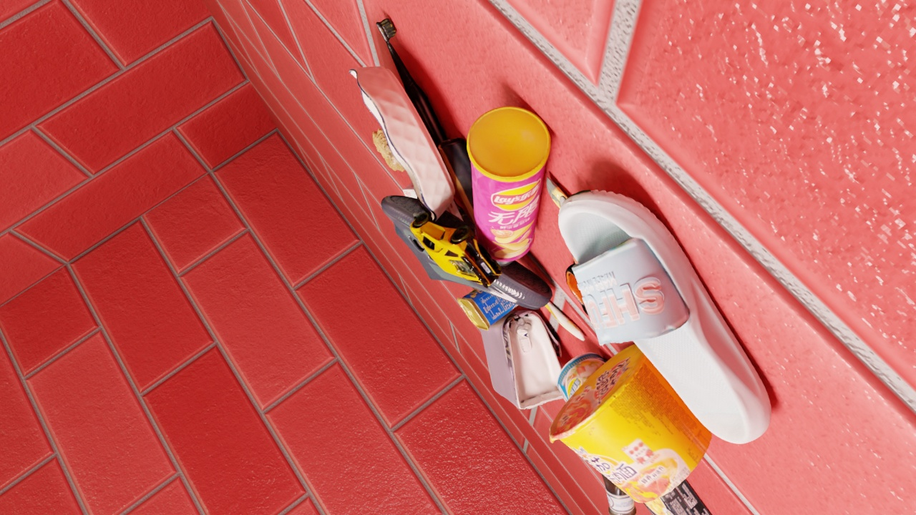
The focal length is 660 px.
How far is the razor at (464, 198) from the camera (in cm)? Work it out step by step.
Opposite edges: (451, 138), (499, 264)
Actual size across the view ≈ 16.2 cm
Size in pixels = sqrt((499 - 451)^2 + (264 - 138)^2) = 135 px
Depth = focal length * actual size / size in pixels = 660 * 16.2 / 135 = 79.2 cm
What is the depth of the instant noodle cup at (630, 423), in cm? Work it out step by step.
Opposite edges: (584, 382), (678, 486)
Actual size across the view ≈ 14.4 cm
Size in pixels = sqrt((678 - 584)^2 + (486 - 382)^2) = 140 px
Depth = focal length * actual size / size in pixels = 660 * 14.4 / 140 = 67.9 cm
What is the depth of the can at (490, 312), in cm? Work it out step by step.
Opposite edges: (476, 327), (510, 301)
Actual size across the view ≈ 6.6 cm
Size in pixels = sqrt((510 - 476)^2 + (327 - 301)^2) = 43 px
Depth = focal length * actual size / size in pixels = 660 * 6.6 / 43 = 101.3 cm
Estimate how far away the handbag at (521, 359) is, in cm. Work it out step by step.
Opposite edges: (513, 312), (533, 407)
Actual size across the view ≈ 15.6 cm
Size in pixels = sqrt((533 - 513)^2 + (407 - 312)^2) = 97 px
Depth = focal length * actual size / size in pixels = 660 * 15.6 / 97 = 106.1 cm
